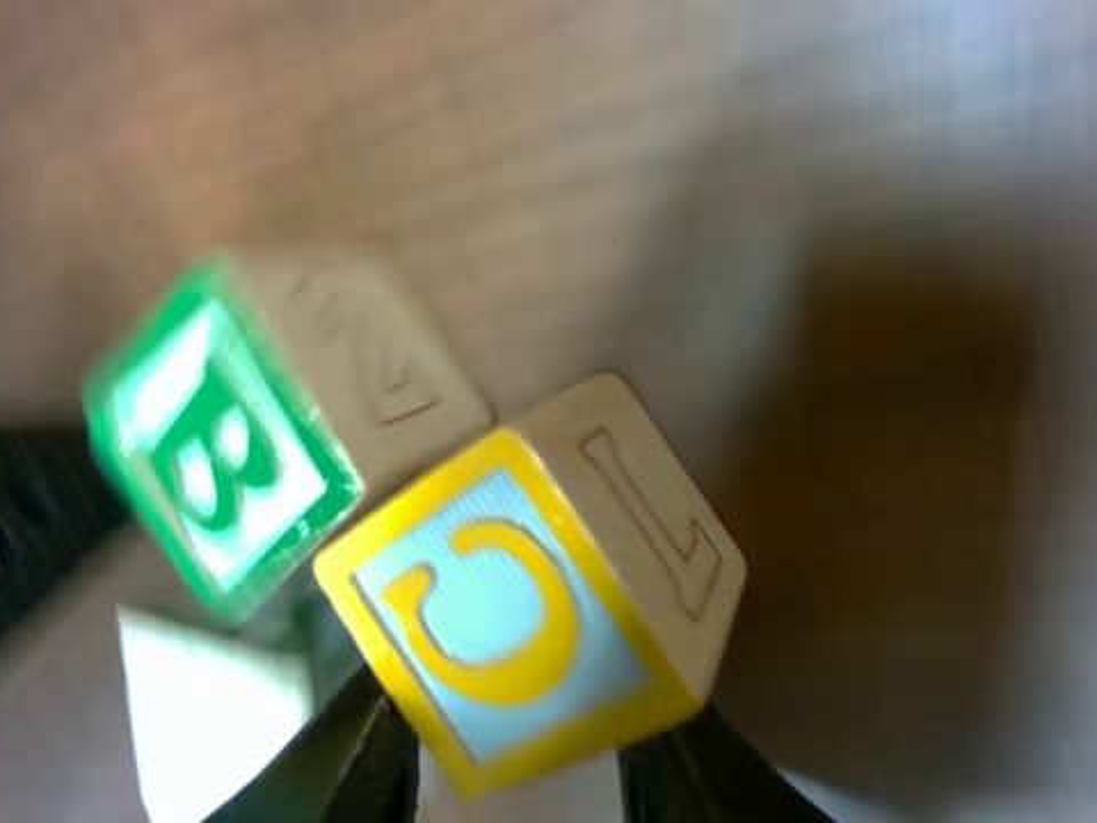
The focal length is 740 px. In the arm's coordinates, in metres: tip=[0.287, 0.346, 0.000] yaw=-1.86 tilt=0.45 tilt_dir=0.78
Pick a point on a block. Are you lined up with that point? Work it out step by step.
Block: pixel (533, 584)
Going straight down, the gripper lands at: (540, 644)
Gap right in the picture ~ 0.011 m
Gap up in the picture ~ 0.025 m
Picture right, in the arm's axes = (cos(yaw), sin(yaw)) = (cos(-1.86), sin(-1.86)) = (-0.285, -0.958)
Picture up, in the arm's axes = (-sin(yaw), cos(yaw)) = (0.958, -0.285)
Move = gap right * picture right + gap up * picture up = 0.011 * (-0.285, -0.958) + 0.025 * (0.958, -0.285) = (0.021, -0.018) m
Target = tip + move = (0.287, 0.346) + (0.021, -0.018) = (0.308, 0.328) m
Length of the move = sqrt(0.021**2 + (-0.018)**2) = 0.028 m
Lined up (within 0.02 m)? 0.028 >= 0.02, so no
